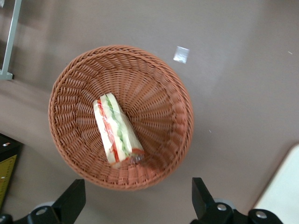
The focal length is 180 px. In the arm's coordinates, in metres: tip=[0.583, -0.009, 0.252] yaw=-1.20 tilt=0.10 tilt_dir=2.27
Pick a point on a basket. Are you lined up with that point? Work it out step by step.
Basket: at (158, 83)
Where the gripper would land: (154, 117)
Gap right in the image ≈ 0.010 m
Gap up in the image ≈ 0.071 m
Image right, in the arm's axes = (cos(yaw), sin(yaw)) = (cos(-1.20), sin(-1.20)) = (0.362, -0.932)
Image up, in the arm's axes = (-sin(yaw), cos(yaw)) = (0.932, 0.362)
Move = gap right × image right + gap up × image up = 0.010 × (0.362, -0.932) + 0.071 × (0.932, 0.362) = (0.070, 0.016) m
New position = tip + move = (0.583, -0.009) + (0.070, 0.016) = (0.653, 0.007) m
Length of the move = √(0.070² + 0.016²) = 0.072 m
Lined up (within 0.02 m)? 0.072 ≥ 0.02, so no
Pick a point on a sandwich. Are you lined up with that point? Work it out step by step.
Sandwich: at (117, 131)
Where the gripper would land: (154, 117)
Gap right in the image ≈ -0.060 m
Gap up in the image ≈ -0.007 m
Image right, in the arm's axes = (cos(yaw), sin(yaw)) = (cos(-1.20), sin(-1.20)) = (0.362, -0.932)
Image up, in the arm's axes = (-sin(yaw), cos(yaw)) = (0.932, 0.362)
Move = gap right × image right + gap up × image up = -0.060 × (0.362, -0.932) + (-0.007) × (0.932, 0.362) = (-0.028, 0.053) m
New position = tip + move = (0.583, -0.009) + (-0.028, 0.053) = (0.555, 0.044) m
Length of the move = √((-0.028)² + 0.053²) = 0.060 m
Lined up (within 0.02 m)? 0.060 ≥ 0.02, so no
